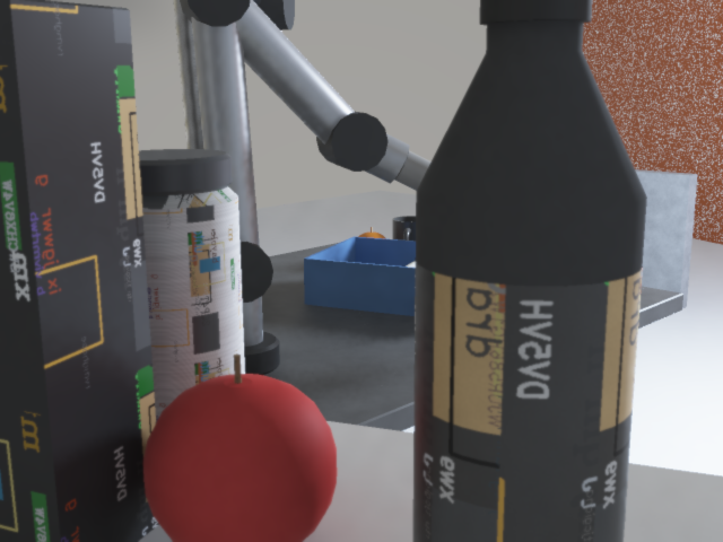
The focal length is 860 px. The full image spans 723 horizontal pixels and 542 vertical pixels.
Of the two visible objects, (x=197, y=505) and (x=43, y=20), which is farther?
(x=197, y=505)

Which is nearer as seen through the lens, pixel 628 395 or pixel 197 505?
pixel 628 395

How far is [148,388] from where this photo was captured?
32.0 cm

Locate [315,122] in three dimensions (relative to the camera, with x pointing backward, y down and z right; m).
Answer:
(-1.062, -0.183, -0.057)

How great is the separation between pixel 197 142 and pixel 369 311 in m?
0.386

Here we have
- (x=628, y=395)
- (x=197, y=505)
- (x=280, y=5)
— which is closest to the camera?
(x=628, y=395)

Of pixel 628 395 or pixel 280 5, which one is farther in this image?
pixel 280 5

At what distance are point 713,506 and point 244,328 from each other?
753mm

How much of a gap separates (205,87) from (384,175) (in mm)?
258

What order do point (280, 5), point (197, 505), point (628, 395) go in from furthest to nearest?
1. point (280, 5)
2. point (197, 505)
3. point (628, 395)

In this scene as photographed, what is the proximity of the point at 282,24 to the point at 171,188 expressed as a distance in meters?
1.173

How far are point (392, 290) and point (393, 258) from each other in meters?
0.208

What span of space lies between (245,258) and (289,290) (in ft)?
1.475

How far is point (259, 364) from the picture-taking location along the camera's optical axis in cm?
104.5

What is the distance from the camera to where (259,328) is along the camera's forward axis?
106.3cm

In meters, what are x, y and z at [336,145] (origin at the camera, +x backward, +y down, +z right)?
(-1.065, -0.156, -0.032)

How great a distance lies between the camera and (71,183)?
0.273m

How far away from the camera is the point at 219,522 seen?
28.0 centimetres

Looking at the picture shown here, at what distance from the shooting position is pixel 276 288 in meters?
1.480

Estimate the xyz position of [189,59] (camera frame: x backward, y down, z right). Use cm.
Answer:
(-132.7, -32.8, -26.7)

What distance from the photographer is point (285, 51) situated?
1011 millimetres

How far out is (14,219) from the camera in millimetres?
260

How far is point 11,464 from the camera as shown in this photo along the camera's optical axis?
28.3 centimetres
